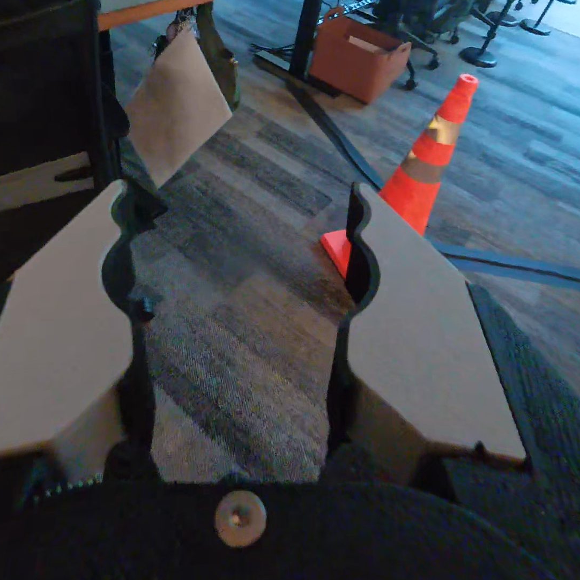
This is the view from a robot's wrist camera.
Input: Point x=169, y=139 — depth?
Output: 1221mm.
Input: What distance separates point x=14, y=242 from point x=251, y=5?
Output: 2805mm.
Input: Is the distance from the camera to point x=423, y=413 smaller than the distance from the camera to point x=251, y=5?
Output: Yes.
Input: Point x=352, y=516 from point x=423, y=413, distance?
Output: 22mm.
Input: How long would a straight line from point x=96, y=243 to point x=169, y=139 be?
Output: 1255mm.
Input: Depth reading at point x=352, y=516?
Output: 56mm.
